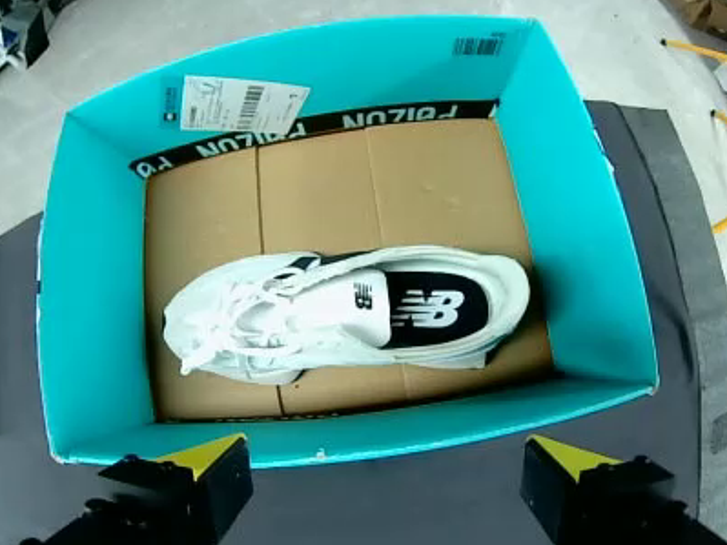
(1) Would moving the paper tag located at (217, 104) left or right bring it to the horizontal centre of the image?
Solution: Right.
(2) Taking the teal shoebox as the reference point, is the paper tag to the right or to the left in the picture?
Solution: Left.
(3) If the robot picked up the teal shoebox, which way would it have to carry it in the image to reach the sneaker, down or up?
Solution: Down.
(4) Toward which side of the frame must the teal shoebox be moved to get to the sneaker? Say left or right.
Solution: Left.
(5) Down or up in the picture: which way must the paper tag go to end up at the sneaker?
Solution: Down.
